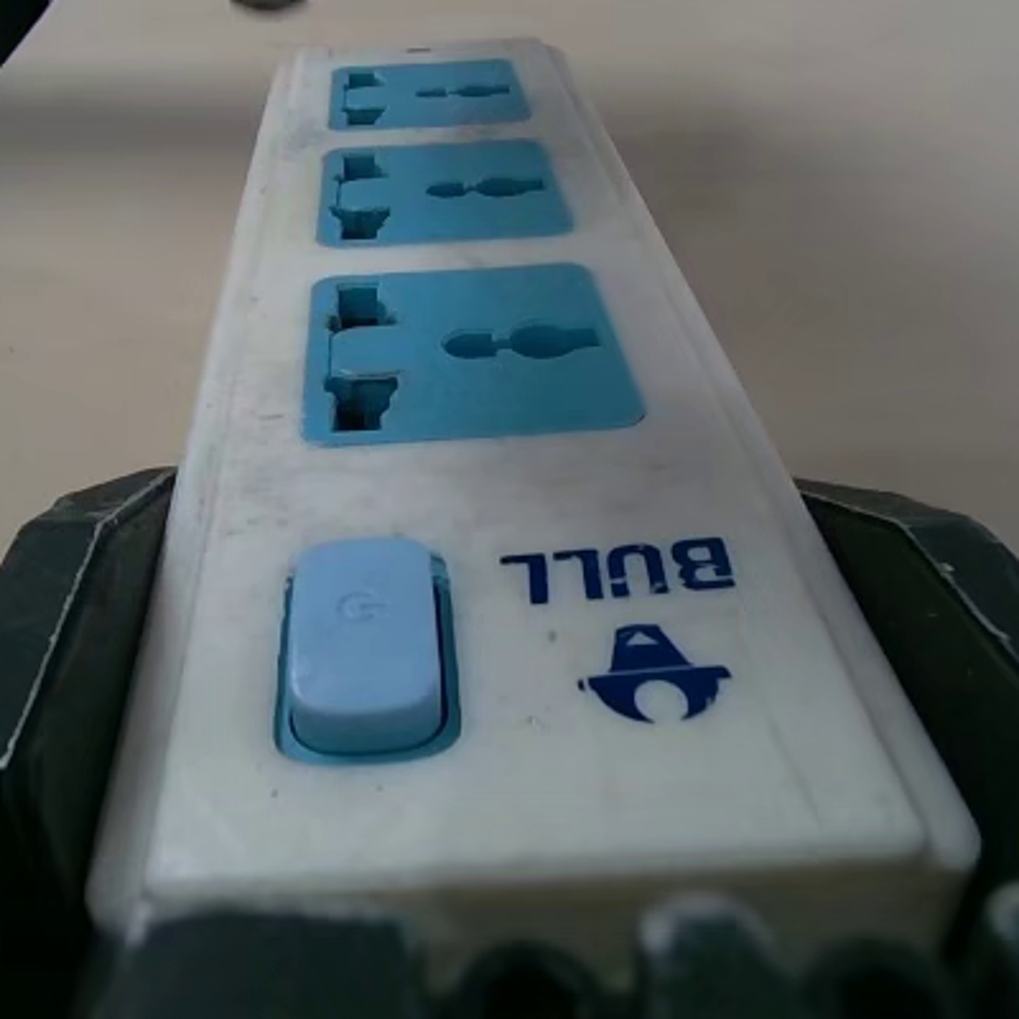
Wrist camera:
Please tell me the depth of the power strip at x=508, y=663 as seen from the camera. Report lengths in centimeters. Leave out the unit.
7.0
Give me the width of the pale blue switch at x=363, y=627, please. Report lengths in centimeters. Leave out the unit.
1.0
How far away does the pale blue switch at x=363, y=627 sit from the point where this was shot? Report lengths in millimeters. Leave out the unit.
70
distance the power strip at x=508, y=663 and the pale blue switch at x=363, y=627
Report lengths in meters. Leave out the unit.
0.010
